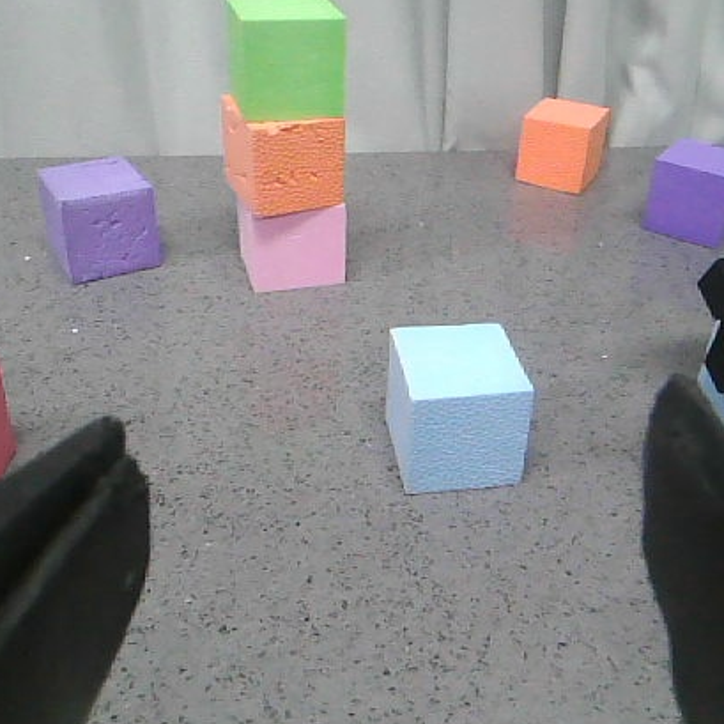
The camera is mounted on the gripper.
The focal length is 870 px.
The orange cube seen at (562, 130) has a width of 7 cm.
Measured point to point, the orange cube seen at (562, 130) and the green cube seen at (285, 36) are 30 cm apart.
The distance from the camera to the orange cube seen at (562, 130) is 72 cm.
